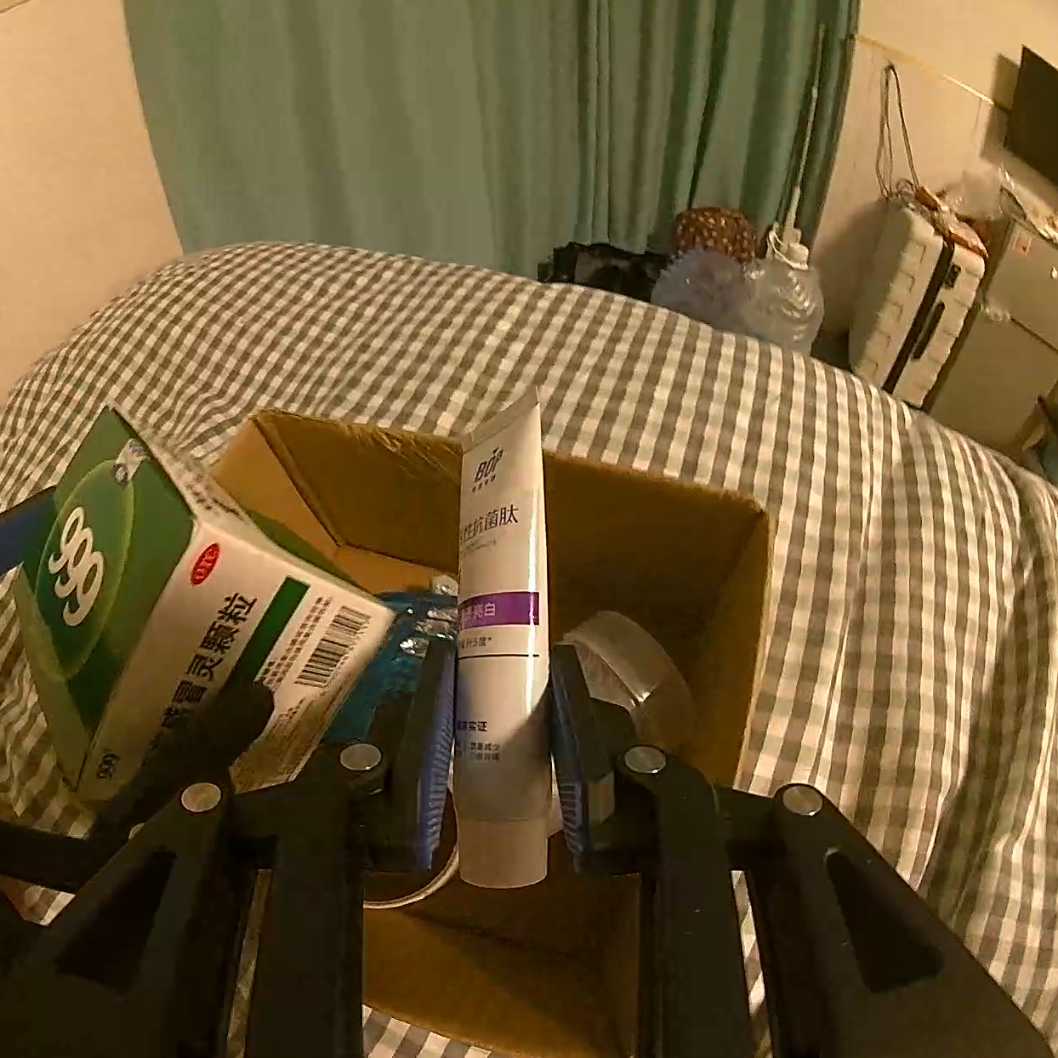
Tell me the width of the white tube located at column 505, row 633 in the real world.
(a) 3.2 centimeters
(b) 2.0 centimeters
(b) 2.0 centimeters
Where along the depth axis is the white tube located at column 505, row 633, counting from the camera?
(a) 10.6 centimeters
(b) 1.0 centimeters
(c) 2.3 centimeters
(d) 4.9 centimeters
(a) 10.6 centimeters
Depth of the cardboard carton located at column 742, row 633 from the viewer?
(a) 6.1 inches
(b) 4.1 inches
(a) 6.1 inches
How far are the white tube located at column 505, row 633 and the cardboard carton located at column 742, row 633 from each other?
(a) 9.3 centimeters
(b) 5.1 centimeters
(a) 9.3 centimeters
